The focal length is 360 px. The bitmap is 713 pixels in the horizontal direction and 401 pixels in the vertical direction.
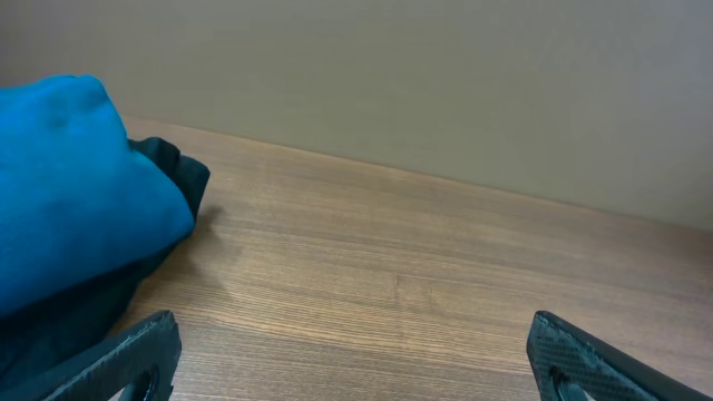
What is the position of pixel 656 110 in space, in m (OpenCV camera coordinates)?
(0.472, -0.143, 0.563)

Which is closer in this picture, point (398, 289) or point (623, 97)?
point (398, 289)

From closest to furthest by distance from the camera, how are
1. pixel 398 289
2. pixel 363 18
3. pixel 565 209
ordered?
pixel 398 289 < pixel 363 18 < pixel 565 209

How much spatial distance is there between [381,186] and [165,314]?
1.573 feet

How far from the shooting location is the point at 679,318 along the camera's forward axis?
429mm

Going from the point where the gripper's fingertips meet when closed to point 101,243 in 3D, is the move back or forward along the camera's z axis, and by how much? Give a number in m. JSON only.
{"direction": "forward", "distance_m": 0.139}

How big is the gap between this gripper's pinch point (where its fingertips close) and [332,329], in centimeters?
22.7

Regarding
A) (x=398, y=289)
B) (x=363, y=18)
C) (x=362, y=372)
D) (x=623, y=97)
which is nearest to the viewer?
(x=362, y=372)

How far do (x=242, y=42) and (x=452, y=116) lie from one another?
1.112 feet

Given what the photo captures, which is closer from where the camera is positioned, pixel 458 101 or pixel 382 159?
pixel 458 101

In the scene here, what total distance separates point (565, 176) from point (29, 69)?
0.893 m

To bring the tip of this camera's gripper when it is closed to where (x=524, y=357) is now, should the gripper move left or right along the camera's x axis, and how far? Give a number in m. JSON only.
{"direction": "right", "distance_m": 0.153}

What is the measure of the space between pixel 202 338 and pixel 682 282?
0.621 m

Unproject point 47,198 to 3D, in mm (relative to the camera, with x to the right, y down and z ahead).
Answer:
(-183, -2, 212)

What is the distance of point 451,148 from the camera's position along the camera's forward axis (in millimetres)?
607

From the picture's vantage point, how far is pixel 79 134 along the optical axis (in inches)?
9.89

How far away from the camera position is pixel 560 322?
8.4 centimetres

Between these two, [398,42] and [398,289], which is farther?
[398,42]

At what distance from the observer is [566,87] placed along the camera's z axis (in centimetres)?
54.6

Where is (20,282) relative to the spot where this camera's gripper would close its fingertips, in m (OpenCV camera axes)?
(-0.189, 0.012, 0.107)

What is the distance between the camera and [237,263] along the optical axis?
352mm

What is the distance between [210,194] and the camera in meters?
0.444

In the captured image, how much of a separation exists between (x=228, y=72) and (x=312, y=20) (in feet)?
0.496

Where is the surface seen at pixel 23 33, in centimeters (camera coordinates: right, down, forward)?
(-49.3, -24.8, 53.0)

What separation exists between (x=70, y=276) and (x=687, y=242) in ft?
2.814

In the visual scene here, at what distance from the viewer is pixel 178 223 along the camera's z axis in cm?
27.6

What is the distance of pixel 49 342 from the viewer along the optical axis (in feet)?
0.702
